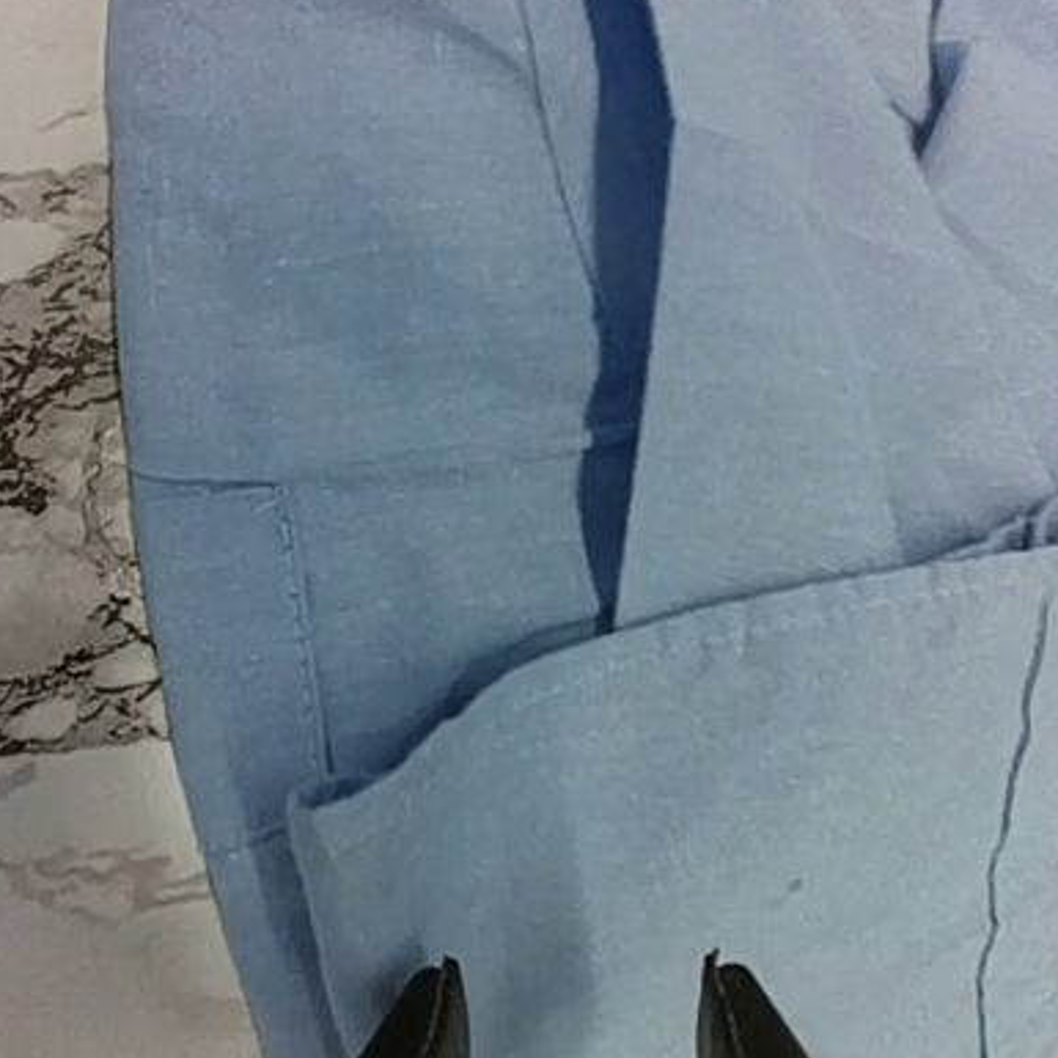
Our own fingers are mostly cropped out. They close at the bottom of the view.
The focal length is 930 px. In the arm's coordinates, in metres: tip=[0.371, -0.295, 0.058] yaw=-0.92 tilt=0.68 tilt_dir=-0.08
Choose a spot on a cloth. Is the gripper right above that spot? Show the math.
Cloth: at (671, 509)
Going straight down, the gripper lands at: (464, 911)
Offset right in the picture ≈ 0.034 m
Offset up in the picture ≈ 0.058 m
Picture right, in the arm's axes = (cos(yaw), sin(yaw)) = (cos(-0.92), sin(-0.92)) = (0.606, -0.796)
Picture up, in the arm's axes = (-sin(yaw), cos(yaw)) = (0.796, 0.606)
Move = offset right * picture right + offset up * picture up = 0.034 * (0.606, -0.796) + 0.058 * (0.796, 0.606) = (0.067, 0.008) m
Target = tip + move = (0.371, -0.295) + (0.067, 0.008) = (0.438, -0.287) m
Length of the move = sqrt(0.067^2 + 0.008^2) = 0.067 m
Lined up (within 0.02 m)? 0.067 >= 0.02, so no
